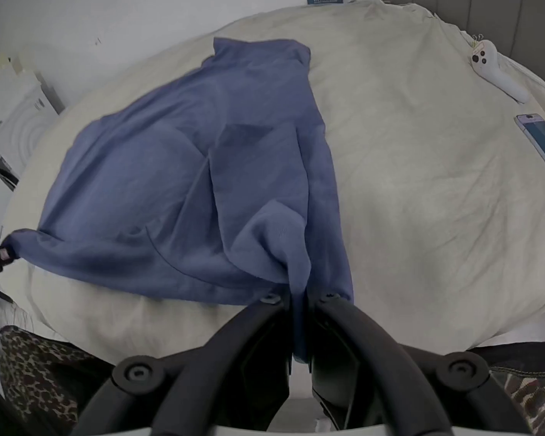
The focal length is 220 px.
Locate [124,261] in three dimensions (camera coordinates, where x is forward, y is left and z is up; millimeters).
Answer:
(197, 156, -49)

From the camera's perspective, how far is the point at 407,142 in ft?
0.595

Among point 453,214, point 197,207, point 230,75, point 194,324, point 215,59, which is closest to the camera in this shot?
point 453,214

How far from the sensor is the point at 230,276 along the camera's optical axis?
165 millimetres

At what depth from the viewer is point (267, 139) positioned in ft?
0.701

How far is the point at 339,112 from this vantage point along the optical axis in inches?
8.77

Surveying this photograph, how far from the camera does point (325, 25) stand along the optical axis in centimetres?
39.2

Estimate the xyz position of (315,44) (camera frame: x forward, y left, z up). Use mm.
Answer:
(329, -74, 336)

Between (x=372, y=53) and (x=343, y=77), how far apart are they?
0.102 meters

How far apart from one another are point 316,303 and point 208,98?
0.327 metres

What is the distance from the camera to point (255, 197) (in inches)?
7.31

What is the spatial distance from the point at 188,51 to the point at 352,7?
1.972 ft

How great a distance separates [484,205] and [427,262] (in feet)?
0.272

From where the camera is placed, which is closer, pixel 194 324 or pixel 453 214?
pixel 453 214

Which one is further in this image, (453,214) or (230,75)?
(230,75)

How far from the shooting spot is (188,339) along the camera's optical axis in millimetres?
166

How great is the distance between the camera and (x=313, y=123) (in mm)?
215

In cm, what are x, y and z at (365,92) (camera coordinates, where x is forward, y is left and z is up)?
(22.8, -11.5, 15.8)

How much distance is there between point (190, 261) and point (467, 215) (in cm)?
23.9

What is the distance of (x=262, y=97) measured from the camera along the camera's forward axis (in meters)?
0.263

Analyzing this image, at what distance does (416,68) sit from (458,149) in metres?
0.172

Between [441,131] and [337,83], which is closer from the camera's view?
[441,131]

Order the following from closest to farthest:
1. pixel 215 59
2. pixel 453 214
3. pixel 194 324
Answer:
pixel 453 214 → pixel 194 324 → pixel 215 59
